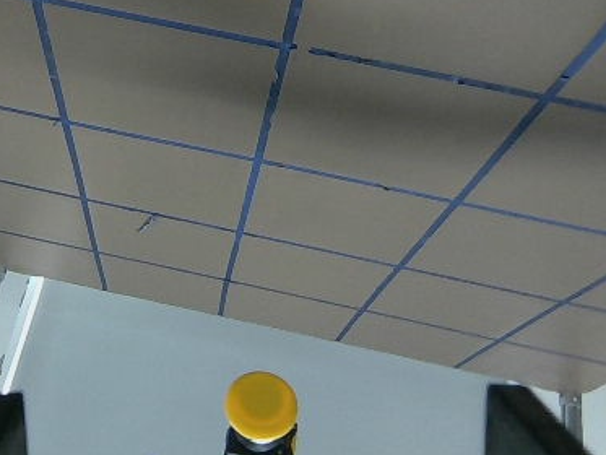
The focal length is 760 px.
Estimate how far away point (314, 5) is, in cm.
63.8
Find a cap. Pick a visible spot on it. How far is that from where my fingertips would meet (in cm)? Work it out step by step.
Where the fingertips would meet: pixel (250, 405), depth: about 16.0 cm
Cap: pixel (262, 400), depth: about 49.0 cm
Forward = object depth - fingertip depth = 49.0 - 16.0 = 33.0 cm
Right of the fingertips: about 3.2 cm
Down from the fingertips: about 11.5 cm
Distance = sqrt(forward^2 + right^2 + down^2) = sqrt(33.0^2 + 3.2^2 + 11.5^2) = 35.1 cm
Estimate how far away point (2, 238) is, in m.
1.373
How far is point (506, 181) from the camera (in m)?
0.825
